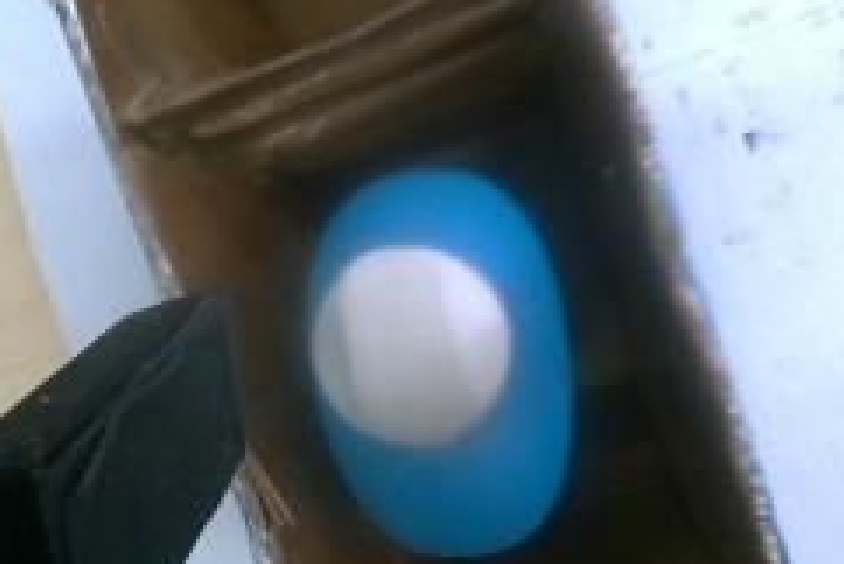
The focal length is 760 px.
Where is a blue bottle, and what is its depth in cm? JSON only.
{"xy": [443, 362], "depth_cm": 12.6}
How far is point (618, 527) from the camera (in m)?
0.27
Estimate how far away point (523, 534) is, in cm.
16.1
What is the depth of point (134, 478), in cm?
7.1
